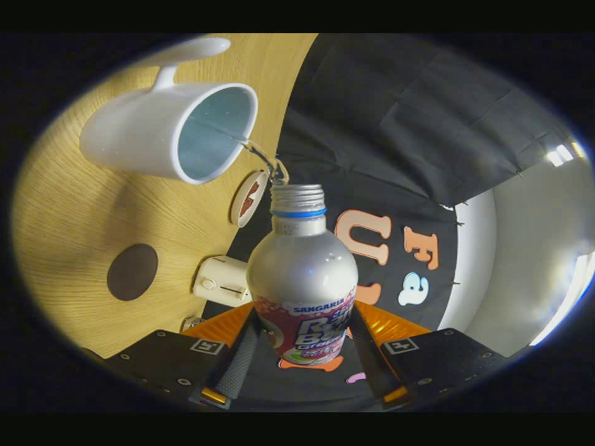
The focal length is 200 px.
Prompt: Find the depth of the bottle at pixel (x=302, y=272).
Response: ~9.0 cm

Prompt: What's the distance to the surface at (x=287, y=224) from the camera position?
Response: ~9.7 cm

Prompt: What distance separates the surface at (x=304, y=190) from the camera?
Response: ~9.4 cm

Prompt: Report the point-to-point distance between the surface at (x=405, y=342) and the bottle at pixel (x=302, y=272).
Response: ~6.4 cm

